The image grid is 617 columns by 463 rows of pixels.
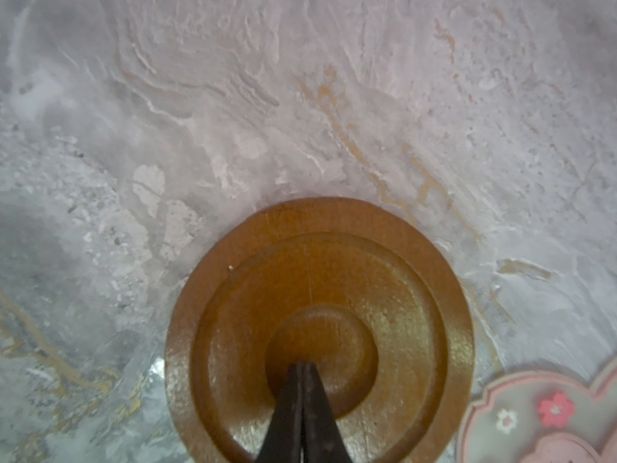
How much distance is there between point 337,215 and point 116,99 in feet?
0.283

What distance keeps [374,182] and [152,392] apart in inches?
4.42

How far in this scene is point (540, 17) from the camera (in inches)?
3.88

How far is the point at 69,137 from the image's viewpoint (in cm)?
8.8

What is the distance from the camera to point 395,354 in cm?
9.8

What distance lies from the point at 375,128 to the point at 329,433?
3.57 inches

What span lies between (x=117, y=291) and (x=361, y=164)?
0.327ft

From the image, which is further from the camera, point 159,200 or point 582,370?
point 582,370

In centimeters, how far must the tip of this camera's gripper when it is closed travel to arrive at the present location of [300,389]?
1.8

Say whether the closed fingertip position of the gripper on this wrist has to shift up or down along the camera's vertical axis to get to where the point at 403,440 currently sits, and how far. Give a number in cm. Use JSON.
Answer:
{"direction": "down", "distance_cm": 2.4}

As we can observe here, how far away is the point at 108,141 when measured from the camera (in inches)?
3.51

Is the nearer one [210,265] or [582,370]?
[210,265]

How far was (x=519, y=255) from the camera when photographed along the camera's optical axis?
10.6cm

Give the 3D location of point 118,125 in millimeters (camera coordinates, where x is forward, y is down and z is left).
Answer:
(89, -35, 66)

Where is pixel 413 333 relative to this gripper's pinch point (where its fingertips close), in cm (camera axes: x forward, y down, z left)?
(0.3, -1.3, -4.1)

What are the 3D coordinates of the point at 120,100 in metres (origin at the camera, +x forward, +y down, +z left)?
(0.088, -0.043, 0.066)

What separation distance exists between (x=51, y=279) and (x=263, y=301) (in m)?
0.077

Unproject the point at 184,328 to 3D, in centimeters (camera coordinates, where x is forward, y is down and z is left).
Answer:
(9.0, 3.1, 4.3)

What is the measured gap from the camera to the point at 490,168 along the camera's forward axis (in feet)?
0.335

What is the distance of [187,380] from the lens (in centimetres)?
9.1

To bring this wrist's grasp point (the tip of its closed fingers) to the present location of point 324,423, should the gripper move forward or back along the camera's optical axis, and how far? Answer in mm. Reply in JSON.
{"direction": "back", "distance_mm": 30}

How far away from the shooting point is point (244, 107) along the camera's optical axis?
0.092m

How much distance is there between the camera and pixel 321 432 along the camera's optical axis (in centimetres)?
6.4

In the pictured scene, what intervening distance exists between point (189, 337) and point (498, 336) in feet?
0.395
